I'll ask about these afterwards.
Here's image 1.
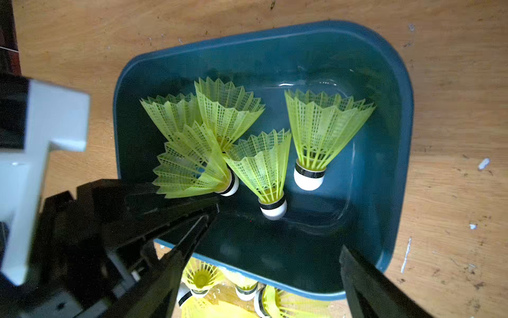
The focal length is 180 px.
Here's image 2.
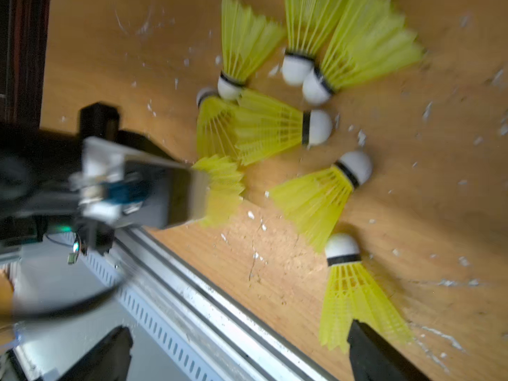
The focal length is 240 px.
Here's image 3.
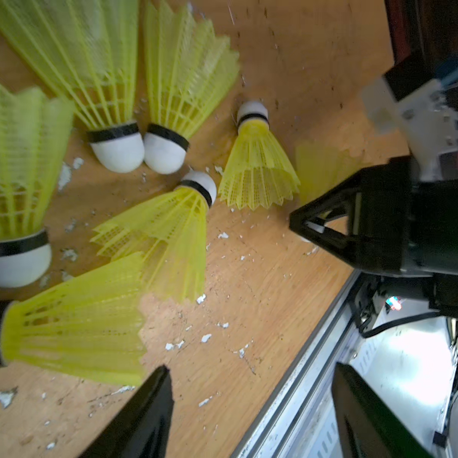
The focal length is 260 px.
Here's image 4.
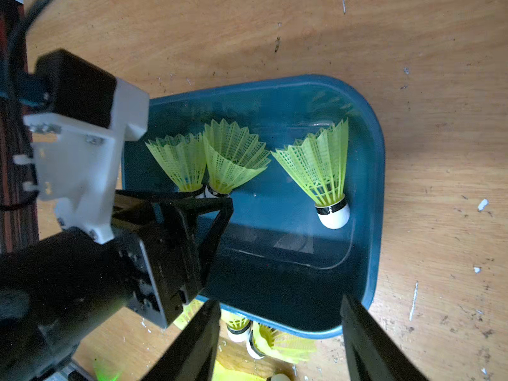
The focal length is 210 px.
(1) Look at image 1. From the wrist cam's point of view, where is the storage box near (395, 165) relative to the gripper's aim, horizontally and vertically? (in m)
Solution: 0.075 right; 0.042 up
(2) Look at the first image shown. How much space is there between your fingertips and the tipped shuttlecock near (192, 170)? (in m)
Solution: 0.102
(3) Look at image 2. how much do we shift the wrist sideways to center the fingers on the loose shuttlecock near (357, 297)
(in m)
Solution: 0.095 right
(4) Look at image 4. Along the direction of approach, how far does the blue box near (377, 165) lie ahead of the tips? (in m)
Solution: 0.051
